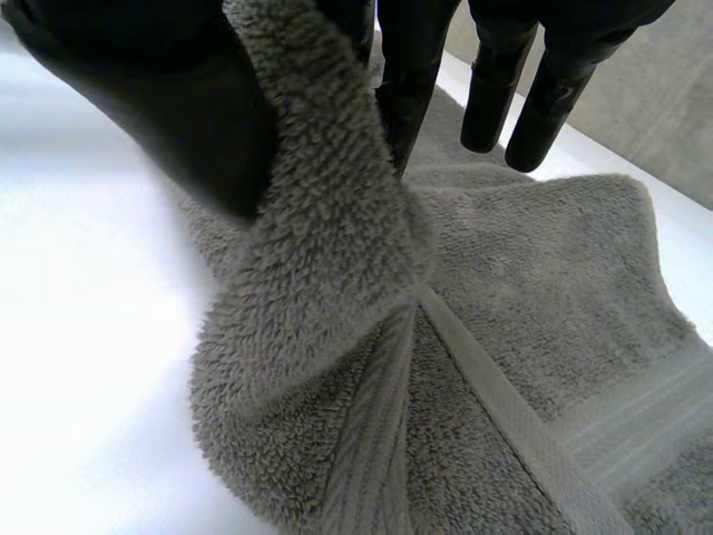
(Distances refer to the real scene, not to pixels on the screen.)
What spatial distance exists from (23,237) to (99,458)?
0.15 metres

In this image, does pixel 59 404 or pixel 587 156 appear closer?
pixel 59 404

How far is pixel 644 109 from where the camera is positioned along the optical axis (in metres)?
0.62

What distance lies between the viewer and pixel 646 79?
0.61 meters

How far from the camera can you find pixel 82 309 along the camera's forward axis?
0.23 m

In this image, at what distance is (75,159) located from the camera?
1.046 feet

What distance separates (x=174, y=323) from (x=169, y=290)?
2.4 centimetres

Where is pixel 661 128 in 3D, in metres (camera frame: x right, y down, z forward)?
(0.431, -0.189, 0.607)

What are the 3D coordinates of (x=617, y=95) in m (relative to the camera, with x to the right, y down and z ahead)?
(0.393, -0.250, 0.644)

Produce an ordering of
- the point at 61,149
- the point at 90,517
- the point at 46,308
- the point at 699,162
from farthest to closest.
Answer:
the point at 699,162
the point at 61,149
the point at 46,308
the point at 90,517

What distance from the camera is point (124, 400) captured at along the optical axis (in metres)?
0.20

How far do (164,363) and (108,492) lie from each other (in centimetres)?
6.0

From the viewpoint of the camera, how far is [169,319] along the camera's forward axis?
0.24 m

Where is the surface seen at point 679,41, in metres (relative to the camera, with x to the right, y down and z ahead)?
(0.434, -0.295, 0.579)

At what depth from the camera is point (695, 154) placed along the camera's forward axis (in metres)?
0.58

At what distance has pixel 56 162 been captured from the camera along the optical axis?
0.31 m

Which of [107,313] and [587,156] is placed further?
[587,156]

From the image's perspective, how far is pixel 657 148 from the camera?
2.015 feet

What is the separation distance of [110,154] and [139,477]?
247 millimetres

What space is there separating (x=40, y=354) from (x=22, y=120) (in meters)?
0.23

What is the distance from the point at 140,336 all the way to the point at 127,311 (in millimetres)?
19

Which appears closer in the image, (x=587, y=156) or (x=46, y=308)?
(x=46, y=308)

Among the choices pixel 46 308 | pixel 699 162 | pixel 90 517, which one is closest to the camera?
pixel 90 517
